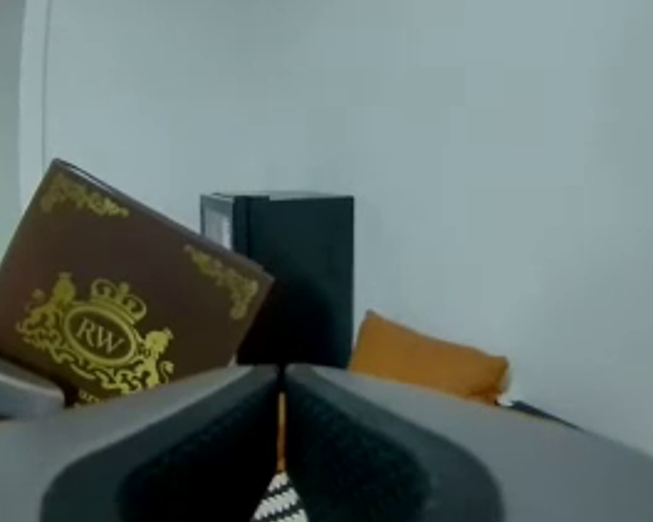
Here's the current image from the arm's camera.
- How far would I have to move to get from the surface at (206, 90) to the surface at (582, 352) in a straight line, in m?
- 1.471m.
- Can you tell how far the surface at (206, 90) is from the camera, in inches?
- 53.3in.
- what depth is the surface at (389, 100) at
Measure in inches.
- 35.9in.
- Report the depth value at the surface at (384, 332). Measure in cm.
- 90.5cm.
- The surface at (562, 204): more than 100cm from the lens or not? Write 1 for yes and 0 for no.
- 0
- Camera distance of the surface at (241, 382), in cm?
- 10.1cm.
